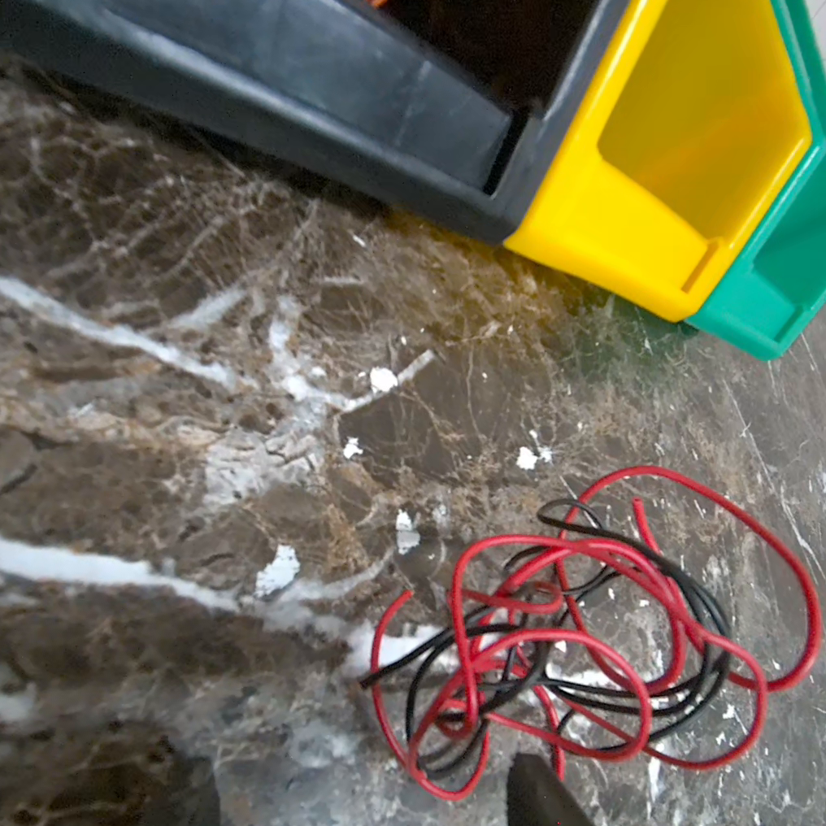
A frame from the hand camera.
- If a grasp were aimed at the exact centre of this view, on which side of the yellow bin at 689,132 would the gripper close, right or left?
- left
- If someone blew on the green plastic bin at 809,241 from the side facing the middle of the photo, which way would it drift in the image, right or left?
- right
